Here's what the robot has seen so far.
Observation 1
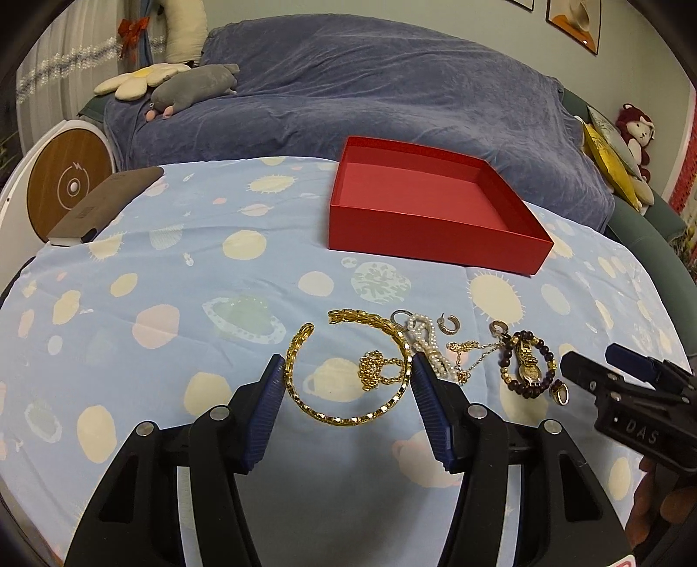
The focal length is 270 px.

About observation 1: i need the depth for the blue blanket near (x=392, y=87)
0.892 m.
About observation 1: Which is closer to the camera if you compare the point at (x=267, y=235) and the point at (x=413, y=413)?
The point at (x=413, y=413).
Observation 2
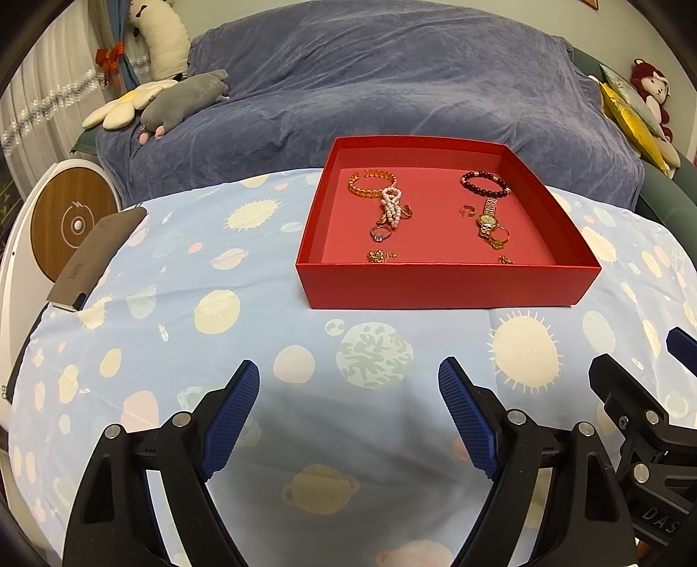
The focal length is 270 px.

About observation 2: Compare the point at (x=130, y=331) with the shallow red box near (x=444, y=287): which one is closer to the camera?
The shallow red box near (x=444, y=287).
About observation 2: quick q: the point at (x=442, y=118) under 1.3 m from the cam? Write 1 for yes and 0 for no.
1
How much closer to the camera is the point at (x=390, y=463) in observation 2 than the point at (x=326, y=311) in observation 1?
0.073 m.
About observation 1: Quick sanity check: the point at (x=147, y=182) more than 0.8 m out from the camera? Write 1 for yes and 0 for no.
0
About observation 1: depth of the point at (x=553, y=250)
0.317 m.
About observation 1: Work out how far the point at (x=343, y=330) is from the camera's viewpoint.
0.197 m.
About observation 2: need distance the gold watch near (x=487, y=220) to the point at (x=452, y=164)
0.125 m.
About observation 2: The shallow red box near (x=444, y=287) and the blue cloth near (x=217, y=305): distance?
0.185 m.
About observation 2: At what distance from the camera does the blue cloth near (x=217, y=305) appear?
0.216 m.
